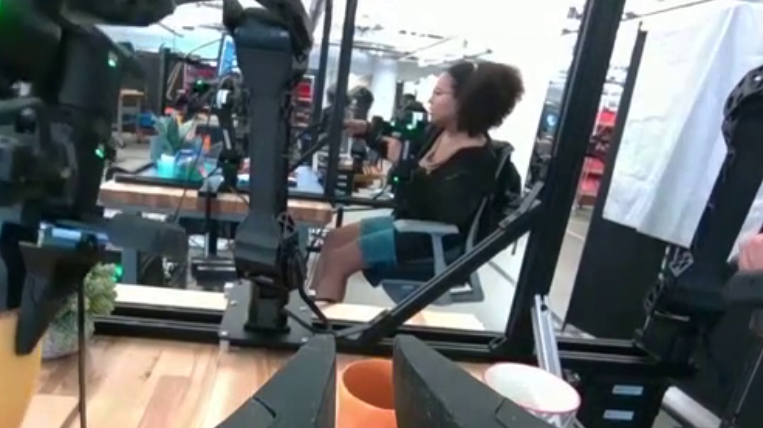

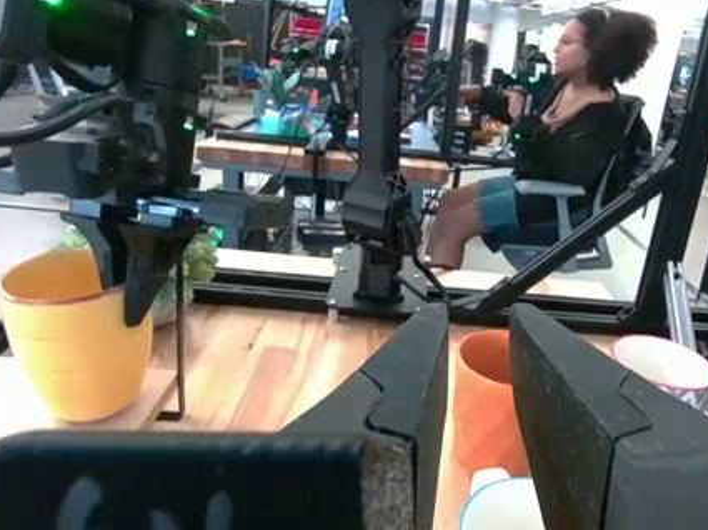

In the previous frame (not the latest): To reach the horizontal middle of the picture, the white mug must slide left.
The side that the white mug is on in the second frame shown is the right.
